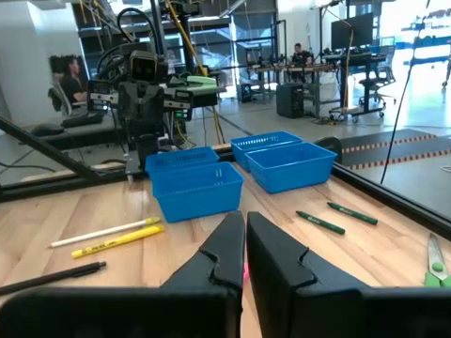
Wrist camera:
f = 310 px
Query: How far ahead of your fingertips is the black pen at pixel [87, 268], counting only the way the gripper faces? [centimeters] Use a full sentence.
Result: Counting only the direction the gripper points, the black pen at pixel [87, 268] is ahead of the jaw tips by 23.6 centimeters.
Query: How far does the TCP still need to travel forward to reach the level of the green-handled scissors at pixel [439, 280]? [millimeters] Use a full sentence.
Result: The along-axis distance from the fingertips to the green-handled scissors at pixel [439, 280] works out to 164 millimeters.
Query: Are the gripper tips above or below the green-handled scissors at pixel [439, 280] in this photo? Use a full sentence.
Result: The gripper tips appear above the green-handled scissors at pixel [439, 280] in the photo.
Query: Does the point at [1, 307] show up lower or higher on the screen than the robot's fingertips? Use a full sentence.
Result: In the image, the point at [1, 307] appears lower than the robot's fingertips.
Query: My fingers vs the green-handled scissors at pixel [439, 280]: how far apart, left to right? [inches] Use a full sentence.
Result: The lateral move that lines the hand up with the green-handled scissors at pixel [439, 280] is 8.8 inches to the right.
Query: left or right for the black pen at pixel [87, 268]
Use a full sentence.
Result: In the photo, the black pen at pixel [87, 268] is found to the left of the gripper.
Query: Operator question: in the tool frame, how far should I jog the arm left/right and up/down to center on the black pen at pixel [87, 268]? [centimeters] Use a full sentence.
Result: The gripper should go 18.5 centimeters to the left and 20.7 centimeters down.
